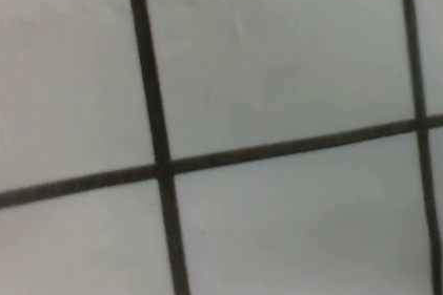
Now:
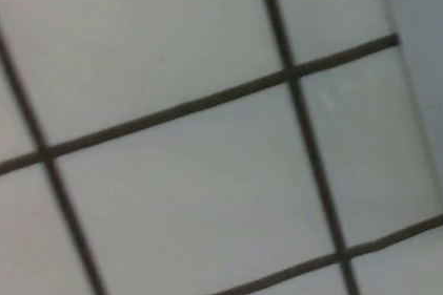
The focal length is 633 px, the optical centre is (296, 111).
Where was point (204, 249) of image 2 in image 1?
[236, 131]
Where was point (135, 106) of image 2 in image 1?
out of view
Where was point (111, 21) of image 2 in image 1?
out of view
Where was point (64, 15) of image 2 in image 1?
out of view
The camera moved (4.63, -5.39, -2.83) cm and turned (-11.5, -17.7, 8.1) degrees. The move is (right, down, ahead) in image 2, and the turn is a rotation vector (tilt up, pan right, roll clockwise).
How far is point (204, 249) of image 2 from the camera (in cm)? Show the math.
Match in image 1: (236, 131)
Lens distortion: small
Corrected for the turn = (236, 131) rotated by (11.5, 17.7, -8.1) degrees = (429, -4)
Disparity in y = -4 - 249 = -253 px
Pixels from centre = -4 - 111 = -115 px
Depth = (focal length * move down - pixels from centre * move ahead) / disparity = (633 * (-5.39) - (-115) * (-2.83)) / (-253) = (-3411.87 - 325.45) / (-253) = -3737.32 / (-253) = 14.8 cm
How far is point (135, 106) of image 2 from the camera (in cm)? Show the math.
Match in image 1: out of view, so can't triangulate
Depth: about 13.8 cm
